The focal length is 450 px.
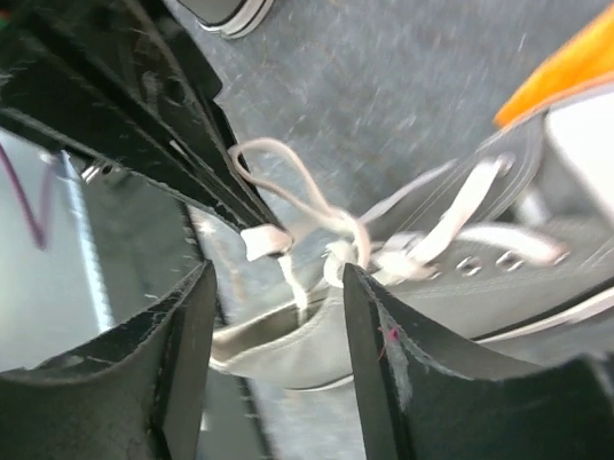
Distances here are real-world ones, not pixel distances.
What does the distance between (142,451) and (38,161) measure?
0.524 metres

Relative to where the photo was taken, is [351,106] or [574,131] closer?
[574,131]

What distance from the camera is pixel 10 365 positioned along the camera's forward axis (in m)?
0.466

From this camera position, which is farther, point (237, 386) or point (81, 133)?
point (237, 386)

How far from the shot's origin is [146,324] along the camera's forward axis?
9.5cm

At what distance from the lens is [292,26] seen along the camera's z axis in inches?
13.11

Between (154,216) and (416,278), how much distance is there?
25.7cm

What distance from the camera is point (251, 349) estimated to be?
234 mm

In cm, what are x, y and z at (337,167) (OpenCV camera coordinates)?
(2.0, -4.1, 29.7)

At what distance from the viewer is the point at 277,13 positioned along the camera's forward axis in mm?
342

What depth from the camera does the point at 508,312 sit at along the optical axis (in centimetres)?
20.4

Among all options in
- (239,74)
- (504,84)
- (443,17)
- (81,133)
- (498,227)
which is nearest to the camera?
(81,133)

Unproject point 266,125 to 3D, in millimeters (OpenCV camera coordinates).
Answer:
(-31, -79, 333)

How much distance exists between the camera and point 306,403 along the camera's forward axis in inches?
11.25

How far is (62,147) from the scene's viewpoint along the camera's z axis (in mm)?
162

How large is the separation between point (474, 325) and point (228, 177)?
130mm

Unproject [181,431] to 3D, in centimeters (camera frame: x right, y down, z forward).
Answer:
(-2.8, 4.5, 9.9)

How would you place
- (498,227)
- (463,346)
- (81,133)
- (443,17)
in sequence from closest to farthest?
(463,346) → (81,133) → (498,227) → (443,17)

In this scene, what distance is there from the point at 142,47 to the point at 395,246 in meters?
0.129

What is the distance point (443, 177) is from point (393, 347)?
0.147m

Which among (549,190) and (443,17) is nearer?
(549,190)

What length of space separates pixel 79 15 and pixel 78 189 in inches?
14.55

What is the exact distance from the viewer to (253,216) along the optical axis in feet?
0.590
